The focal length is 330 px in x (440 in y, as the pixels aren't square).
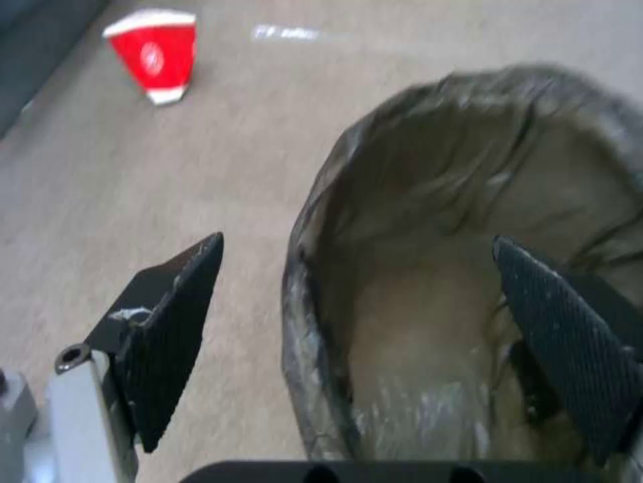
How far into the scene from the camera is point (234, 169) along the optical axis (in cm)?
54.5

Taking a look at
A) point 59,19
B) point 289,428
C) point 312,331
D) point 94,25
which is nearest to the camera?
point 312,331

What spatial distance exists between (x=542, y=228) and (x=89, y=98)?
2.447ft

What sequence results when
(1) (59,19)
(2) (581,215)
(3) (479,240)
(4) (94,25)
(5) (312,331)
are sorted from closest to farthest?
1. (5) (312,331)
2. (2) (581,215)
3. (3) (479,240)
4. (1) (59,19)
5. (4) (94,25)

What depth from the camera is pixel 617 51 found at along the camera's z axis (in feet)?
2.344

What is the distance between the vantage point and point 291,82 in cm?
65.7

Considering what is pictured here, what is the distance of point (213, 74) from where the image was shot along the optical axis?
2.182ft

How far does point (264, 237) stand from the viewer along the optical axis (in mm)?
483

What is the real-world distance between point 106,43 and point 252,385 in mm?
683

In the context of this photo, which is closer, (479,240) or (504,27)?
(479,240)

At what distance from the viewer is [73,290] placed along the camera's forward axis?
0.431 metres

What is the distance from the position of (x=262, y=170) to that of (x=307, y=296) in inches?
16.15

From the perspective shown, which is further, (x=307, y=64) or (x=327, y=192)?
(x=307, y=64)

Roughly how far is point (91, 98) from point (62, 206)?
21.3cm

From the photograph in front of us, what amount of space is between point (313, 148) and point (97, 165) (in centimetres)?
36.0

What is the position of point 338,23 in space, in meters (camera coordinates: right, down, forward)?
(0.038, -0.388, 0.764)

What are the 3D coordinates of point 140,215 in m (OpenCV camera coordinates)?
(-0.274, -0.036, 0.495)

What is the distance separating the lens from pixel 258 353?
1.316 feet

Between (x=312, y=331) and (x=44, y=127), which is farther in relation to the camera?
(x=44, y=127)

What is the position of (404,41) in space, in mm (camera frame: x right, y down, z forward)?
(183, -343, 733)

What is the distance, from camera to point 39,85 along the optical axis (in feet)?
2.062

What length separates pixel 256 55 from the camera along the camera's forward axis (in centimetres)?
70.0

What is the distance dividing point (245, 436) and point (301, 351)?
0.819 ft
